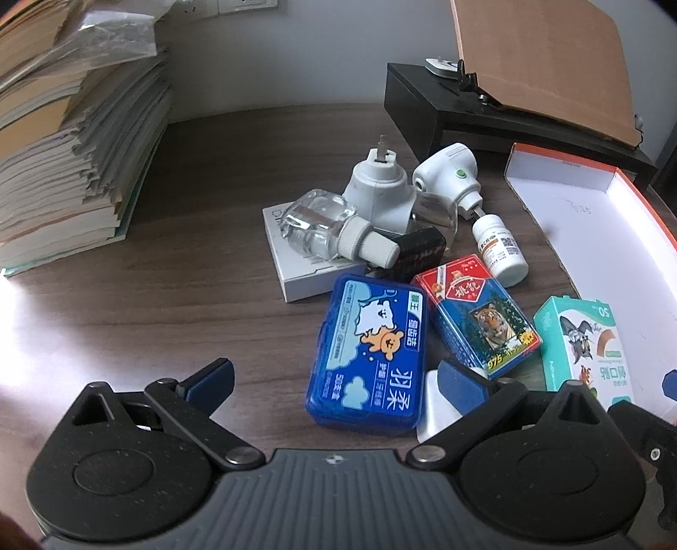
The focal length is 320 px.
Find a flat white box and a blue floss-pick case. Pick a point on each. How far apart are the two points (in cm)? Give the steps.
Flat white box: at (296, 270), depth ≈ 20.2 cm
Blue floss-pick case: at (368, 351), depth ≈ 16.3 cm
Gap across the image ≈ 6.1 cm
Depth gap = 20.2 - 16.3 = 3.9 cm
Distance = √(gap across the image² + depth gap²) = √(6.1² + 3.9²) = 7.2 cm
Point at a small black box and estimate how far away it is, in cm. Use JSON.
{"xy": [416, 249], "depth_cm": 20.7}
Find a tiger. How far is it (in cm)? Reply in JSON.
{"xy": [478, 317], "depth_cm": 19.3}
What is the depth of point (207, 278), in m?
0.229
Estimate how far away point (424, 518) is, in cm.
4.2
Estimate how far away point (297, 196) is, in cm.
28.9
